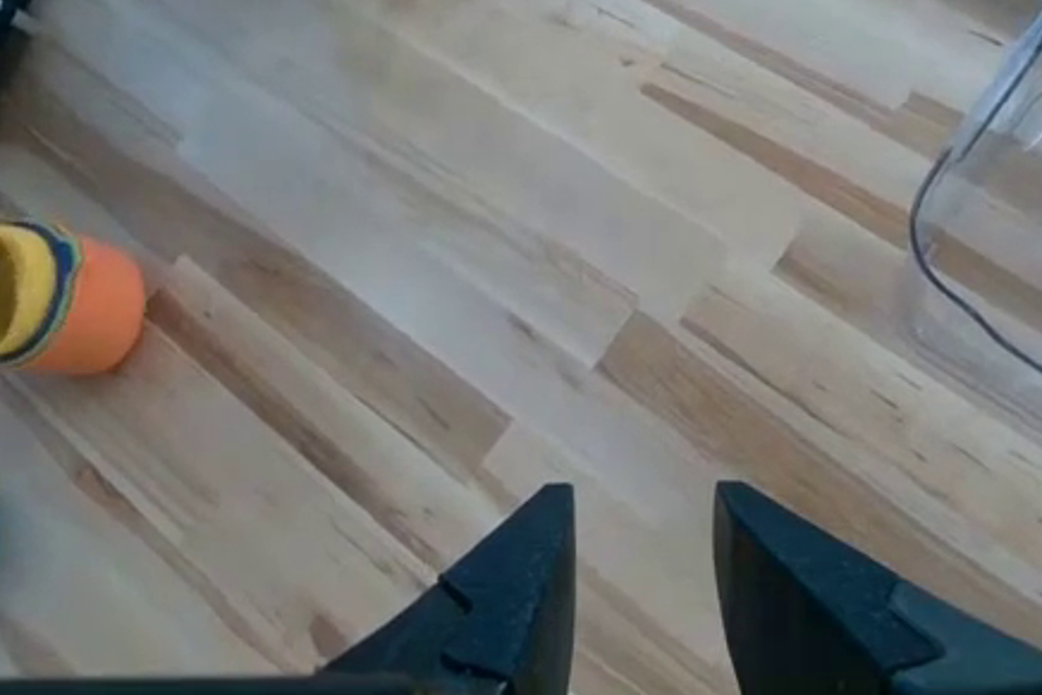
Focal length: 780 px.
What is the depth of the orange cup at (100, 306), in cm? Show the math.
Real span ~ 7.5 cm
Edges: (73, 373), (123, 251)
Span in pixels = sqrt((123 - 73)**2 + (373 - 251)**2) = 132 px
Depth = focal length * real span / span in pixels = 780 * 7.5 / 132 = 44.3 cm
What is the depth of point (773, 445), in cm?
37.0
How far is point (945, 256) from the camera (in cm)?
36.4
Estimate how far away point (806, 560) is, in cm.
8.0
